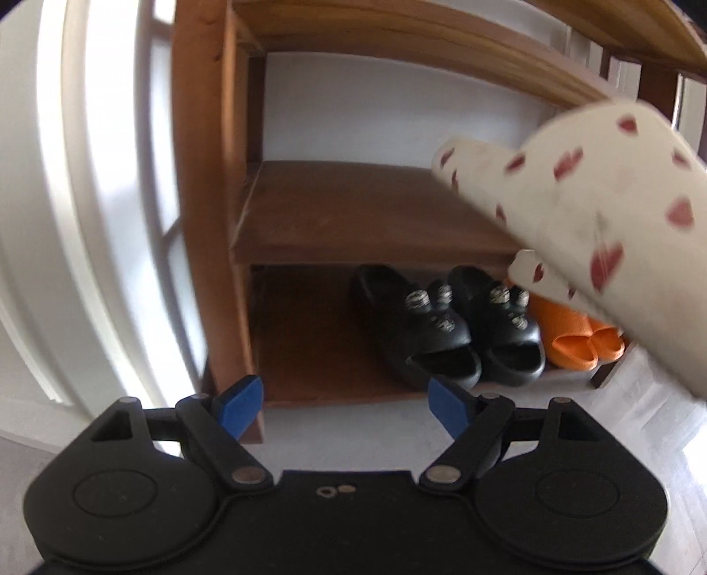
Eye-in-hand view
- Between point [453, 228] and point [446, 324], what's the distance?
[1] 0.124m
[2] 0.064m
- 1
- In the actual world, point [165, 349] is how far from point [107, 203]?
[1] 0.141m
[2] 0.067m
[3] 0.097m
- 1
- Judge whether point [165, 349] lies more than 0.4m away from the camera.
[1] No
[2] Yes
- 1
